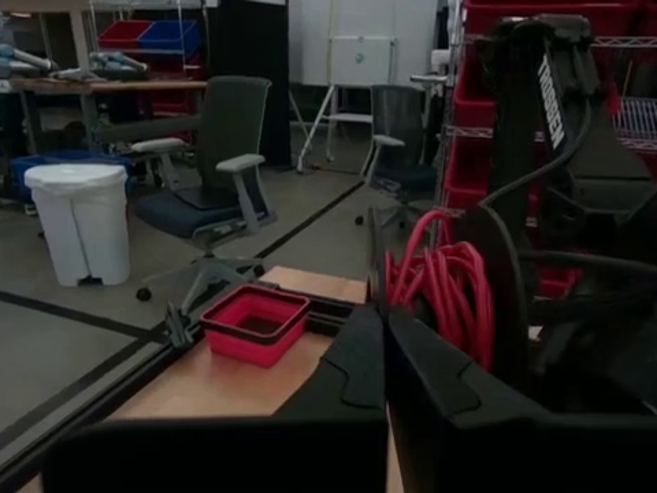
Work out how much farther the point at [277, 62] lies from the camera than the point at [364, 238] does. Give it in meters. Leave out the unit.
=> 1.26
Work out how much farther the point at [77, 130] lies from the camera than the point at [45, 248] does. Give it in meters. Leave out the unit.
=> 0.51
Work out how much farther the point at [221, 249] lies from the camera than the point at [121, 317] does. Give it in meters. Leave out the unit.
=> 0.55
Work out how far the point at [362, 252] is from the camera's viewpoint. Give it in meters. Leave out the unit.
=> 2.83
